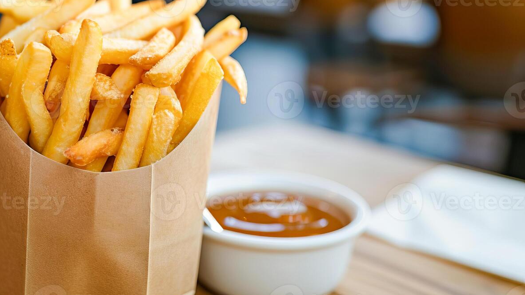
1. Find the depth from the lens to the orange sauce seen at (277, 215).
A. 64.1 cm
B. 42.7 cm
B
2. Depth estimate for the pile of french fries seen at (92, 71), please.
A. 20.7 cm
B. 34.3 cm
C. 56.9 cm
B
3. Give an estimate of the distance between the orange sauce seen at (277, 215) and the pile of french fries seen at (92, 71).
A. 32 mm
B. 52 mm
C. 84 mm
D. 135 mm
D
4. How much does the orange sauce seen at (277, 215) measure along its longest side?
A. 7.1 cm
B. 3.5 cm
A
